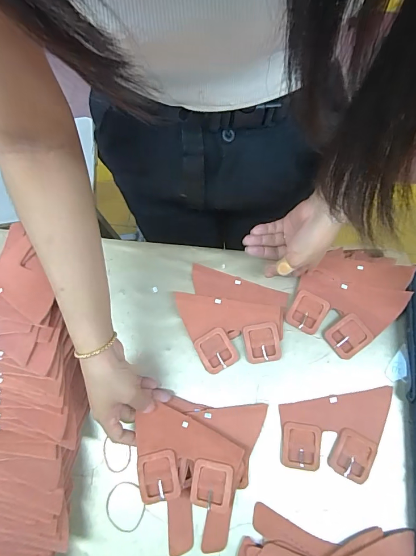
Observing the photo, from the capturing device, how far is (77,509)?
0.42 metres

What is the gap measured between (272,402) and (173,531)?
0.622 ft

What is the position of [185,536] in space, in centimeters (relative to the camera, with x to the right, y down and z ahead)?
(-2.6, 30.4, 40.5)

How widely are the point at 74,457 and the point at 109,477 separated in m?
0.05

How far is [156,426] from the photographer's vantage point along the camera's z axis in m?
0.42

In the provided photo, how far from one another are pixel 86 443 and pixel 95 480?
4.5cm

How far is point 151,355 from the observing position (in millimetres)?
482

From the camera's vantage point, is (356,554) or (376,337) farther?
(376,337)

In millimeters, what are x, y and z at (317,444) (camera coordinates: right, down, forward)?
(136, 205, 421)

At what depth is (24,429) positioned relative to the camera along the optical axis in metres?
0.41

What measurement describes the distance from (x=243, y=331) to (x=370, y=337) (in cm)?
16.9

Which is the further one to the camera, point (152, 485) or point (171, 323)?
point (171, 323)

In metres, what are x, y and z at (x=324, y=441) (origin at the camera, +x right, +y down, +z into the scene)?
(0.145, 0.203, 0.423)

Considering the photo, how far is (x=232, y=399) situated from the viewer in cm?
45.2

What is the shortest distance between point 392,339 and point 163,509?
0.36 meters

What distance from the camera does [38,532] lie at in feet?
1.22

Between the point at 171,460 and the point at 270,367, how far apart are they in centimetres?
16.9

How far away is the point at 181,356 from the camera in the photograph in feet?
1.57

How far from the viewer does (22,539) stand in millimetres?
373

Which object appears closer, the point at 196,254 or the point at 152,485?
the point at 152,485

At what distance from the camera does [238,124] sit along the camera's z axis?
0.37 metres

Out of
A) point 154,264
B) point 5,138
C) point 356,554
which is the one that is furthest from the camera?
point 154,264

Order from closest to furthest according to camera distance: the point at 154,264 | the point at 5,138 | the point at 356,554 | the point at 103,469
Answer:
1. the point at 5,138
2. the point at 356,554
3. the point at 103,469
4. the point at 154,264
